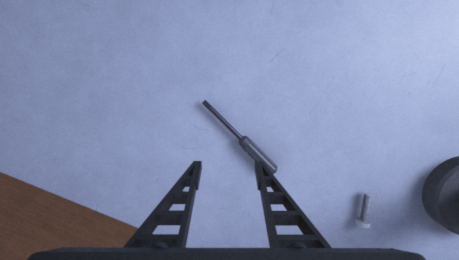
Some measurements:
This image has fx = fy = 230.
The side of the gripper that the bolt at pixel 364,212 is on is the right.
Aligning the TCP with the screwdriver at pixel 245,142 requires a shift to the right.
The gap from the gripper tips to the surface at 37,184 is around 31.3cm.
In the eye-in-hand camera, the up/down gap between the gripper's aim and the bolt at pixel 364,212 is 13.4cm down.
The move that takes the tool tip to the surface at 54,165, in its own frame, is 22.4cm to the left, 10.0cm down and 14.6cm forward.
Along where the gripper points, the separation between its tips and the screwdriver at pixel 245,142 is 12.9cm.
The axial distance from the jaws to the bolt at pixel 364,212 is 9.9cm.
